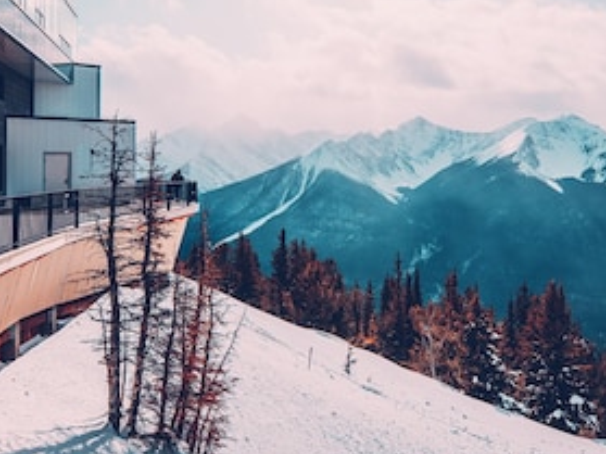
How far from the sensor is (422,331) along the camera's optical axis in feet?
200

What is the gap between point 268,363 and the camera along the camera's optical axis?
3068 cm

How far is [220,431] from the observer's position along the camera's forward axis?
1945 cm

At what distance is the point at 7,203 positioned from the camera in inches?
517

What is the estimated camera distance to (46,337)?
69.3ft

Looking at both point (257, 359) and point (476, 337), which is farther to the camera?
point (476, 337)

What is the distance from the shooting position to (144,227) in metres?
17.7

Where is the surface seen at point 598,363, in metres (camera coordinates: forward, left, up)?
(71.41, -35.39, -16.06)

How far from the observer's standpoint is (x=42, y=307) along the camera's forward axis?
18848 mm

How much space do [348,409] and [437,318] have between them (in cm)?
3738

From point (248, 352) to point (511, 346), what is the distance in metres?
38.2

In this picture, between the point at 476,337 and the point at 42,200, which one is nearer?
the point at 42,200

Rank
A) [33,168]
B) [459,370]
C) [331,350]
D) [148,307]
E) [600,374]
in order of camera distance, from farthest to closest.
1. [600,374]
2. [459,370]
3. [331,350]
4. [33,168]
5. [148,307]

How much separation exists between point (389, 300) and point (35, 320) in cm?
5430

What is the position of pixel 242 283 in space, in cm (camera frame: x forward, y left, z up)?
(6682, 605, -564)

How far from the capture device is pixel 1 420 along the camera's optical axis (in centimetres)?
1425

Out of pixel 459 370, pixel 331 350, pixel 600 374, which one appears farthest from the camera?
pixel 600 374

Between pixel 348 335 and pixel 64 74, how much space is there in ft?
153

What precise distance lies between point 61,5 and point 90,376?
20.5 m

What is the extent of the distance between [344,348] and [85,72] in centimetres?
2666

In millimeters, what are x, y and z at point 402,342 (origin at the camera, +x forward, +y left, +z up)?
(68160, -11371, -12376)

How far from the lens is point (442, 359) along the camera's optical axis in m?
62.4
